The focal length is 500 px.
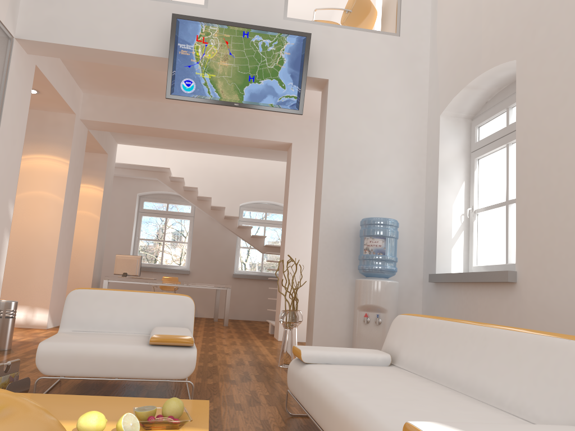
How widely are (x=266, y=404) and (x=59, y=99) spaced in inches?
201

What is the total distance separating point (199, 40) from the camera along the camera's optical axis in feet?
16.1

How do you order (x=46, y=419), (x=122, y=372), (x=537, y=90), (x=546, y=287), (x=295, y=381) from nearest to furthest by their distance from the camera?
1. (x=46, y=419)
2. (x=295, y=381)
3. (x=122, y=372)
4. (x=546, y=287)
5. (x=537, y=90)

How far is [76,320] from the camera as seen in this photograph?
11.4ft

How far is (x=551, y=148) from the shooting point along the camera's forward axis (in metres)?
3.31

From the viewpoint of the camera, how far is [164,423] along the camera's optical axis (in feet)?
6.59

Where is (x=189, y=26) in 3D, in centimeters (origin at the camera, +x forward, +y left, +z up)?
(489, 96, 186)

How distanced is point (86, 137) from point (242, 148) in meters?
3.02

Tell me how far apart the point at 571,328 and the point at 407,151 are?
2.74 metres

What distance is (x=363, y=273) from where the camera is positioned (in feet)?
15.6

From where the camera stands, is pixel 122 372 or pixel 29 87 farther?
pixel 29 87

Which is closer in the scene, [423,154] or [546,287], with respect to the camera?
[546,287]

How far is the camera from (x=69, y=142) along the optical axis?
23.0 ft

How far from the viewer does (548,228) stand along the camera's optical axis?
10.7 ft

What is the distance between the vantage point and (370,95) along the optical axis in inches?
211

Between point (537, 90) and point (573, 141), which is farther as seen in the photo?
point (537, 90)

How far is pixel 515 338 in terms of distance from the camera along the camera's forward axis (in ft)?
6.45

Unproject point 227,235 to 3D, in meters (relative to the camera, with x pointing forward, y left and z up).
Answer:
(11.30, 1.36, -0.45)

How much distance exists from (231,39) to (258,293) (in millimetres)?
7184

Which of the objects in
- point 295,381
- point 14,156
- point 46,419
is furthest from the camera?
point 14,156

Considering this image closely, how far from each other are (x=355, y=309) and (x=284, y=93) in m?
2.28

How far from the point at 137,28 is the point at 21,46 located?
3.88ft

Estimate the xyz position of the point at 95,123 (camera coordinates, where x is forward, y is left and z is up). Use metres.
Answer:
(7.43, 2.87, 1.37)
